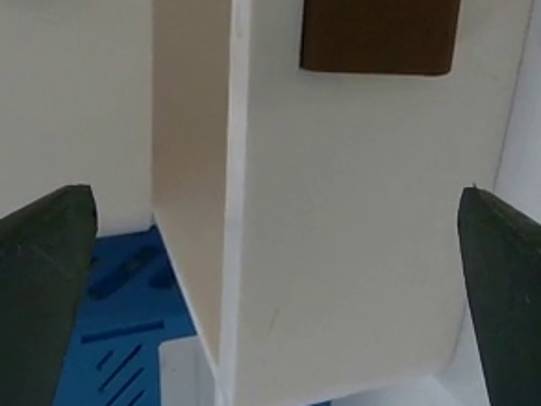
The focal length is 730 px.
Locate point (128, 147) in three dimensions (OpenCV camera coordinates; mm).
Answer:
(-55, -22, 285)

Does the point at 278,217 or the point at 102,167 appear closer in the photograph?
the point at 278,217

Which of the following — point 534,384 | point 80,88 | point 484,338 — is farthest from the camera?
point 80,88

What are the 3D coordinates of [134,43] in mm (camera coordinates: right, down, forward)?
(-50, -58, 263)

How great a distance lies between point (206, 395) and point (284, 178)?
0.18 m

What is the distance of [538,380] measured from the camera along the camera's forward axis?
0.10 metres

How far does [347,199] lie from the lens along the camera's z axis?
192 millimetres

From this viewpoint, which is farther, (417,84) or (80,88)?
(80,88)

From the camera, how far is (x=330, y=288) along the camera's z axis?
0.21 metres

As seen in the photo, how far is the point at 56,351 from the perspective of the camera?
0.13 metres

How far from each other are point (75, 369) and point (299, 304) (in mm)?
138

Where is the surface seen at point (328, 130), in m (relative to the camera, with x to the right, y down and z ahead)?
(0.014, -0.018, 0.179)

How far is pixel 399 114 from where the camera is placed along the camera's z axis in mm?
182

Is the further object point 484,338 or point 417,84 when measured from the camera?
point 417,84

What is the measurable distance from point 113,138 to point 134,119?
0.01 metres

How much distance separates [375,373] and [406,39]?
0.11 metres

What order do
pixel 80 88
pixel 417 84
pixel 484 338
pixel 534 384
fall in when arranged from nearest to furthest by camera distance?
pixel 534 384 → pixel 484 338 → pixel 417 84 → pixel 80 88

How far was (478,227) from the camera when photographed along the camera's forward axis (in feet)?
0.43

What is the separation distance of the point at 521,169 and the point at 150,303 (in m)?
0.17

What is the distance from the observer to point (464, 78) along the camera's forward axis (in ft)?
0.60

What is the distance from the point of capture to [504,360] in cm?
11.8

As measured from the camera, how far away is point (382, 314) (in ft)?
0.72
